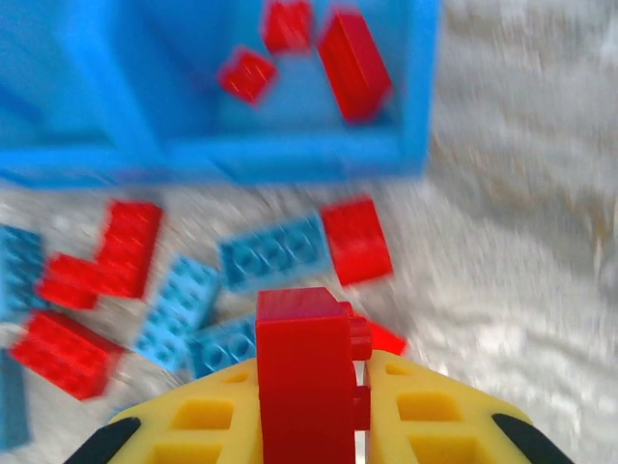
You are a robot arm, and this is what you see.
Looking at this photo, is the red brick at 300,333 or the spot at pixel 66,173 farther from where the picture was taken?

The spot at pixel 66,173.

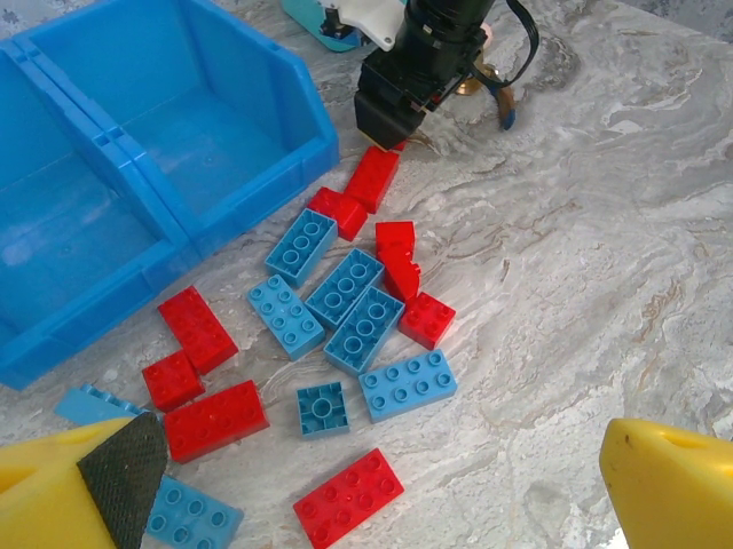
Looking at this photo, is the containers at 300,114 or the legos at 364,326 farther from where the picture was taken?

The containers.

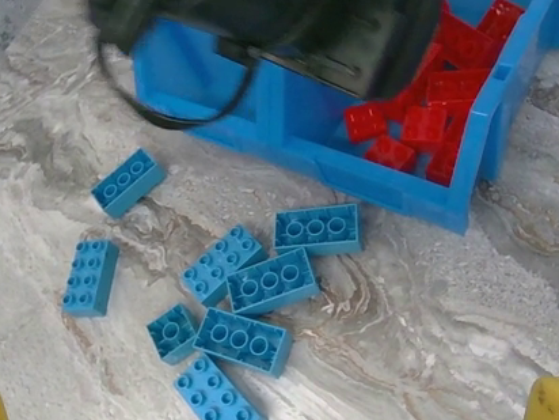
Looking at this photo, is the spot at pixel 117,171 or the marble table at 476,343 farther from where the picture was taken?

The spot at pixel 117,171.

